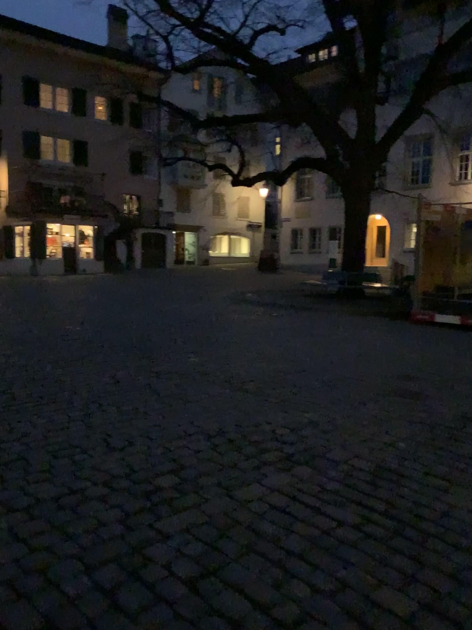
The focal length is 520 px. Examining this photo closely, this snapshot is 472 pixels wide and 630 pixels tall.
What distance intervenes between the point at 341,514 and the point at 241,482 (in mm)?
618

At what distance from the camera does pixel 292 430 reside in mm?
3889

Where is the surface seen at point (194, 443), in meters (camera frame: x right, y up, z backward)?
(-0.28, -0.93, -3.61)

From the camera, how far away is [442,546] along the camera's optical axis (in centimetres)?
244

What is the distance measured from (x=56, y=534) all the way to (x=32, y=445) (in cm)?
114

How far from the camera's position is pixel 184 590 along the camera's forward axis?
2.07m

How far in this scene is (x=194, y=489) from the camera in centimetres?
292

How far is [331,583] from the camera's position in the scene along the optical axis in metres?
2.13

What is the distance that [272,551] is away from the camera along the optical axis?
2.35 m

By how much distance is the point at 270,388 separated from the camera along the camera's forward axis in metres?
4.96

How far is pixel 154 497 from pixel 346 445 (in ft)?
4.79

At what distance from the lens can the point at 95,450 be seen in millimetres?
3408

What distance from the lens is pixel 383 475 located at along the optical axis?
318 cm

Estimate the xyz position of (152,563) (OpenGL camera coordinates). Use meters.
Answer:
(-0.36, -1.10, -2.24)

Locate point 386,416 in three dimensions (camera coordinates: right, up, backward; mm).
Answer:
(1244, -888, -4293)
